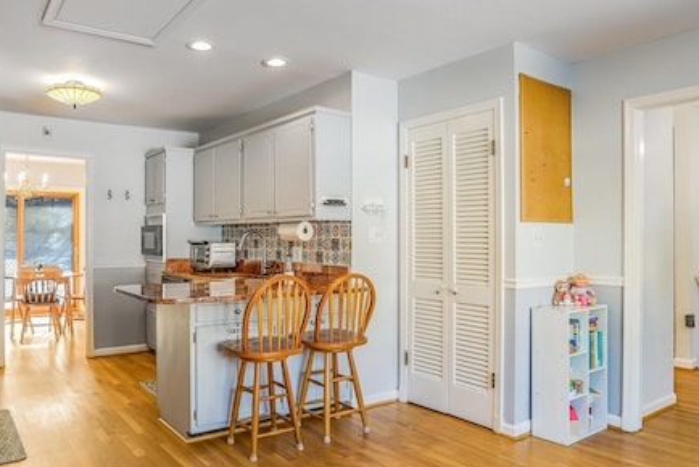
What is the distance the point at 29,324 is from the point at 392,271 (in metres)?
5.15

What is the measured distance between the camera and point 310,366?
3.47 metres

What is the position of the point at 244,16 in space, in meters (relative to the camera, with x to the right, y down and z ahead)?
(-0.57, -1.17, 2.95)

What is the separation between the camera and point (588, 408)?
3.56m

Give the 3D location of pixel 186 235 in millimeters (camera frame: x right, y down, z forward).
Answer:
(-1681, 25, 5536)

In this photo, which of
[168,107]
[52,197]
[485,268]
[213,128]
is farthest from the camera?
[52,197]

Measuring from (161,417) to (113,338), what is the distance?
7.68 ft

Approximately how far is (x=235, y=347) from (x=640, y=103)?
284 cm

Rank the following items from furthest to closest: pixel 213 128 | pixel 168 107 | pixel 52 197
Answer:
pixel 52 197, pixel 213 128, pixel 168 107

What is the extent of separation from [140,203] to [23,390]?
2.30 m

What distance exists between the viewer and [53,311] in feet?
20.7

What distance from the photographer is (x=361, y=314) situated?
356 centimetres

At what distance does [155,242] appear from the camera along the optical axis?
5443 mm

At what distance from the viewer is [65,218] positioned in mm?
8315

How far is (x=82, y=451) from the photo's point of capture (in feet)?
9.78

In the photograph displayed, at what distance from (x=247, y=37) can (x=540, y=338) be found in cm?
254

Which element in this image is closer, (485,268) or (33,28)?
(33,28)

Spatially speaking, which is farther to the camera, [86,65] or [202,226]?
[202,226]

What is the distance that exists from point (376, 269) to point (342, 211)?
19.3 inches

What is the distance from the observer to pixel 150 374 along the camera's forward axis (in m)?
4.70

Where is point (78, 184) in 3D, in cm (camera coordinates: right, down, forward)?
(-431, -78, 842)

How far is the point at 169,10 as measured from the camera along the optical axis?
9.16 ft
